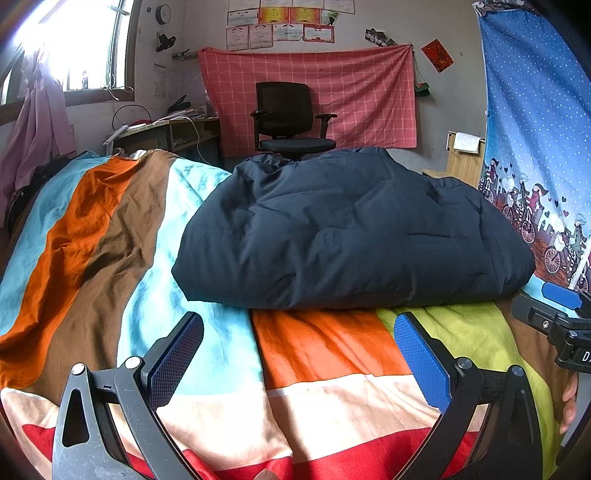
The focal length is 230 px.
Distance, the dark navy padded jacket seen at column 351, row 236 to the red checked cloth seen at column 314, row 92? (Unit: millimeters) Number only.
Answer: 1872
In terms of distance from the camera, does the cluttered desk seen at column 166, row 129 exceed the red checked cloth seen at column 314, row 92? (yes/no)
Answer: no
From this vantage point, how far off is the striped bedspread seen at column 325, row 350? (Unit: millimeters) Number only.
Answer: 233
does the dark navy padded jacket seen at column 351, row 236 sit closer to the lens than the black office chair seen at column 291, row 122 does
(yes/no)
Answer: yes
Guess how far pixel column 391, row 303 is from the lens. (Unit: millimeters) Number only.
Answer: 236
